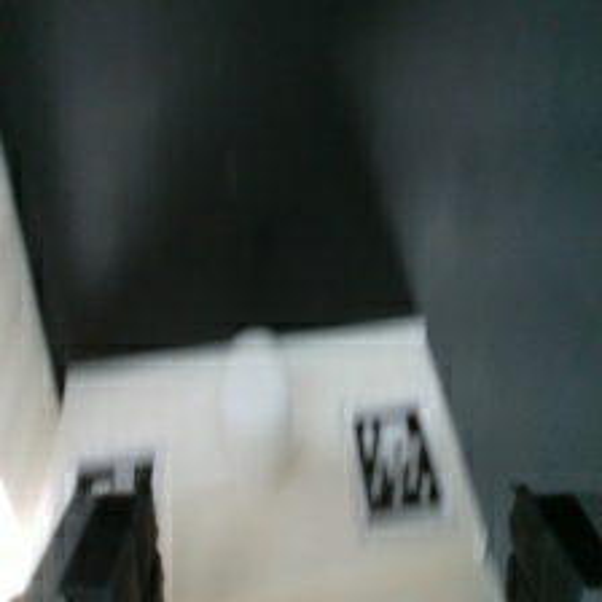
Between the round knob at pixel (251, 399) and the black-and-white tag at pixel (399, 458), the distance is 4 cm.
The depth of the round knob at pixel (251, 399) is 11 cm.
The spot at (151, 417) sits 13 cm from the camera.
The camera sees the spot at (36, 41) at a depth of 10 cm.
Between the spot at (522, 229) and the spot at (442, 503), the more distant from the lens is the spot at (522, 229).
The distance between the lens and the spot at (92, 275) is 12 cm.
